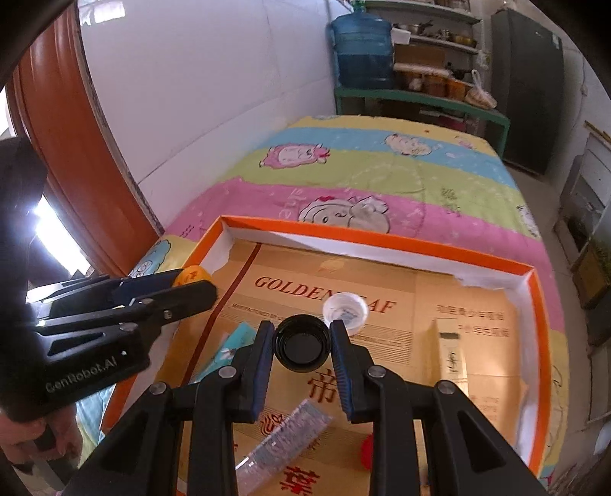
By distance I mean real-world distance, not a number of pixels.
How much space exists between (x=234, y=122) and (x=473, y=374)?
1.591 ft

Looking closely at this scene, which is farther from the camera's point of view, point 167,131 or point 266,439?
point 167,131

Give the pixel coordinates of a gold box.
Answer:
(451,352)

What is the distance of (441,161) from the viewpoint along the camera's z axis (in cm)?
30.6

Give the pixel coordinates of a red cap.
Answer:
(367, 451)

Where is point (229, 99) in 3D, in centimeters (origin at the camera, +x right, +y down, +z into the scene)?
(-13.3, -30.1, 32.5)

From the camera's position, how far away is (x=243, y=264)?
0.701 ft

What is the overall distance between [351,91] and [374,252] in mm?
974

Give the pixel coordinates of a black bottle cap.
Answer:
[302,342]

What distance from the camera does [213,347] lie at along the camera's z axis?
0.16 meters

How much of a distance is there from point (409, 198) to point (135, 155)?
342mm

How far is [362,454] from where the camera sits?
103mm

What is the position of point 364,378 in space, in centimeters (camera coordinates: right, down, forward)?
(2.2, 4.0, 7.6)

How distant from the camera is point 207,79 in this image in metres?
0.26

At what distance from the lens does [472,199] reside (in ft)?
0.78

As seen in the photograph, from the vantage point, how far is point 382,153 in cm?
33.2

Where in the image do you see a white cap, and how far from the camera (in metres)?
(344, 308), 0.158 metres

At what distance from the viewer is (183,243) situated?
0.825ft

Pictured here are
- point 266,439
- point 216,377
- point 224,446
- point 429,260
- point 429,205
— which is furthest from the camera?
point 429,205

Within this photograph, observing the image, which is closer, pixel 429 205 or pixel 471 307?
pixel 471 307

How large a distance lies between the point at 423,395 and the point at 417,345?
0.08 m

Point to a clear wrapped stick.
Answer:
(284, 444)
